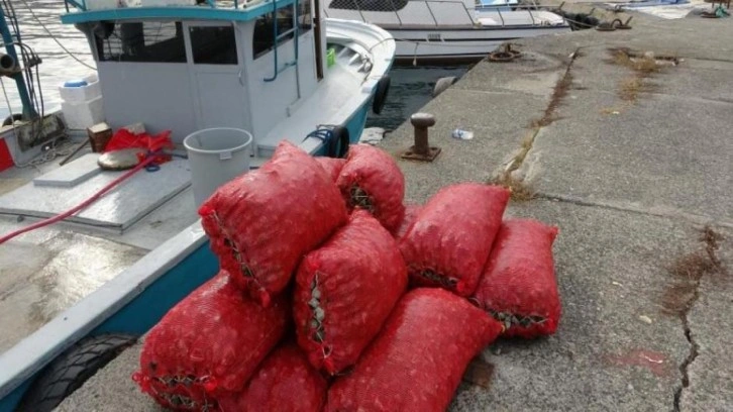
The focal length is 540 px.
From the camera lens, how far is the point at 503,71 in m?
7.80

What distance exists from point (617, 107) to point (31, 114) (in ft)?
21.3

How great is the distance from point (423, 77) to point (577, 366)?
13.2 m

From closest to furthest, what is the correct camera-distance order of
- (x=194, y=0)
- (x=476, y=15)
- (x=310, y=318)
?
(x=310, y=318)
(x=194, y=0)
(x=476, y=15)

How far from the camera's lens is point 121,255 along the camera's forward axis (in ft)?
13.2

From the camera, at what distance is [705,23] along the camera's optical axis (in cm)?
1151

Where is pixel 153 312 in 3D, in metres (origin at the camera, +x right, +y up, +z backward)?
(-1.28, -0.64, -3.28)

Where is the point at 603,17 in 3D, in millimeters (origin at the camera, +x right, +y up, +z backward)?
(7432, 5911, -17016)

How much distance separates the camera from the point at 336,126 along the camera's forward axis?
548cm

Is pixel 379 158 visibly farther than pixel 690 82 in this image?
No

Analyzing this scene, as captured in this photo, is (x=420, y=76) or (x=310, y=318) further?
(x=420, y=76)

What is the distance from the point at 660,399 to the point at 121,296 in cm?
270

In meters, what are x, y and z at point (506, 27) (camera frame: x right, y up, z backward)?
(3.70, 4.72, -14.35)

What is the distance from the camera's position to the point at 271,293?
206cm

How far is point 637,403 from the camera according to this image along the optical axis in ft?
7.57

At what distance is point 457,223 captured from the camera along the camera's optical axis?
263cm

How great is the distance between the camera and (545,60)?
8.33 m

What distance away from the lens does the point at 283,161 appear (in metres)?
2.28

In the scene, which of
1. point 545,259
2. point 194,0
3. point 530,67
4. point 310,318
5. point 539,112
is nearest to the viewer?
point 310,318

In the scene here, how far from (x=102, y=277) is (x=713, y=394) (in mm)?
3661

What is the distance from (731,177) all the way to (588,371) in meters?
2.89

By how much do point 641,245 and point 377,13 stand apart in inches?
489

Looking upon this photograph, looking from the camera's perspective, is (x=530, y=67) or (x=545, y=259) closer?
(x=545, y=259)
